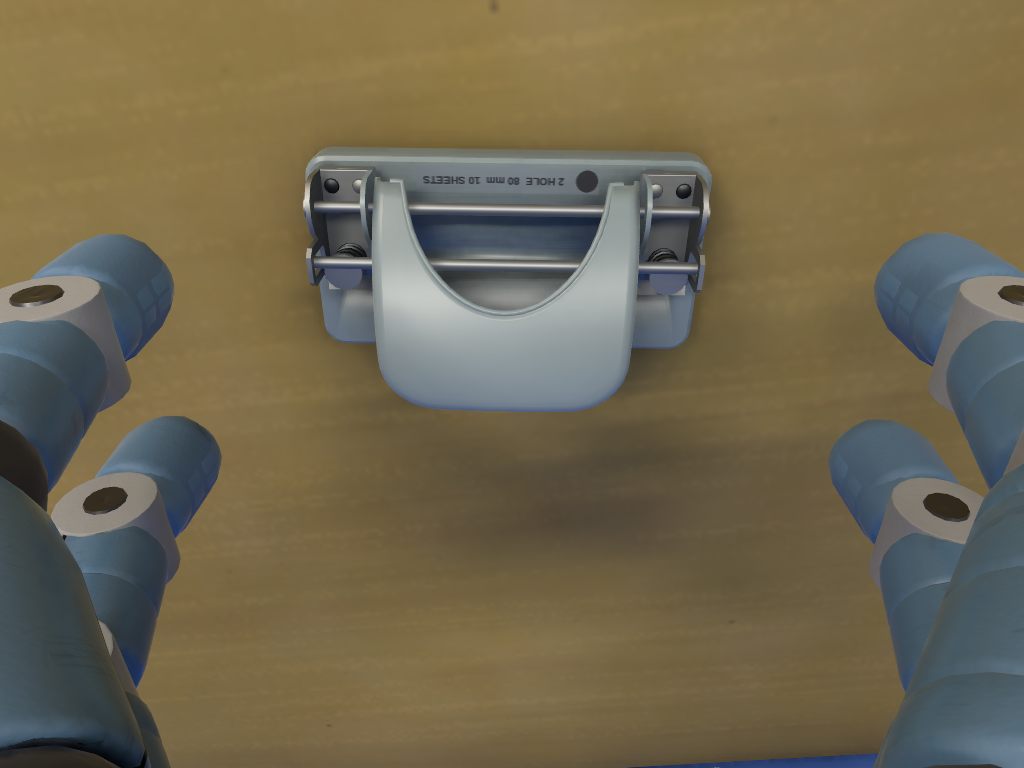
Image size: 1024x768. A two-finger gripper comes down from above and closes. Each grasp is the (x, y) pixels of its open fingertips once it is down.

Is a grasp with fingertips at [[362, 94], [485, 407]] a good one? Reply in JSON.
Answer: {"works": true}

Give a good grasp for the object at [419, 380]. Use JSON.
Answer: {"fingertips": [[348, 312], [655, 349]]}

